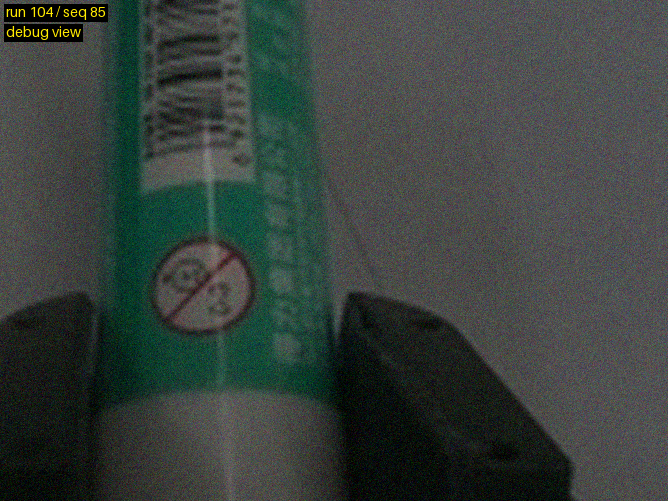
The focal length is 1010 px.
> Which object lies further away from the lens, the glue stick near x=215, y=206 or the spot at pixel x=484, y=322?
spot at pixel x=484, y=322
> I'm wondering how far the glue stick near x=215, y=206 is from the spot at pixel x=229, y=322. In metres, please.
0.011
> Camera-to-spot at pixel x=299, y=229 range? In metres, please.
0.098
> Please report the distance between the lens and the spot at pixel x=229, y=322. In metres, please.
0.091
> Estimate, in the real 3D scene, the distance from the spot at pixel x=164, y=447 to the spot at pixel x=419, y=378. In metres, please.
0.022
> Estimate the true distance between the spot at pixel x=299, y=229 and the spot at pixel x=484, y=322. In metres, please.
0.072
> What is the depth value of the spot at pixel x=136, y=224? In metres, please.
0.095
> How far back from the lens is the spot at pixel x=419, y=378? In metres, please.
0.086
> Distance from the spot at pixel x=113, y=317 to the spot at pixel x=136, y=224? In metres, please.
0.009
